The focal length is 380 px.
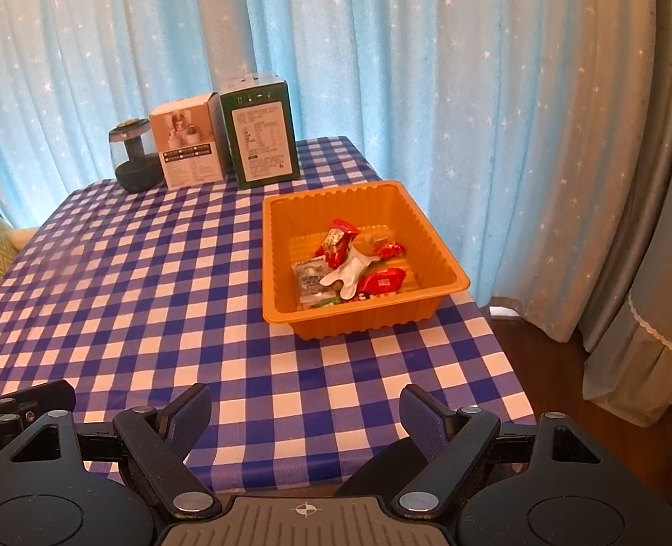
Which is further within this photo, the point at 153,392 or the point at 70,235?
the point at 70,235

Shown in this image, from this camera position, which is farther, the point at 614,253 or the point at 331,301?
the point at 614,253

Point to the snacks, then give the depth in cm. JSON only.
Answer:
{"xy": [347, 262], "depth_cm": 48.6}

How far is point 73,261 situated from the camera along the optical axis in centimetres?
60.2

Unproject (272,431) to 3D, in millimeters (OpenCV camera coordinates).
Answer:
(-59, 149, 338)

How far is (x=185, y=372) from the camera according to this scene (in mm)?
399

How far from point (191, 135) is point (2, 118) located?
1.026m

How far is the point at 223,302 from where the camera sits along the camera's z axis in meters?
0.491

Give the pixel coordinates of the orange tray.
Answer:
(286, 231)

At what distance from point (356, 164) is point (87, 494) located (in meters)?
0.807

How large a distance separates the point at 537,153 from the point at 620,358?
27.78 inches

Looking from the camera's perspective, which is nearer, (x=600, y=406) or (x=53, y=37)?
(x=53, y=37)

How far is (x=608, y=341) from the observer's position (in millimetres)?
1078

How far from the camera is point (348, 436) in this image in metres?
0.330

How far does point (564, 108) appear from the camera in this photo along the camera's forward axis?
909 mm

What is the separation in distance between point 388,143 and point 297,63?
13.32 inches

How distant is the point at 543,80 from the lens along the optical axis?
0.858 metres

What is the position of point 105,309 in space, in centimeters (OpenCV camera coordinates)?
(-33.7, 5.0, 49.4)

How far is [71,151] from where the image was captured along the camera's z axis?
1062 mm
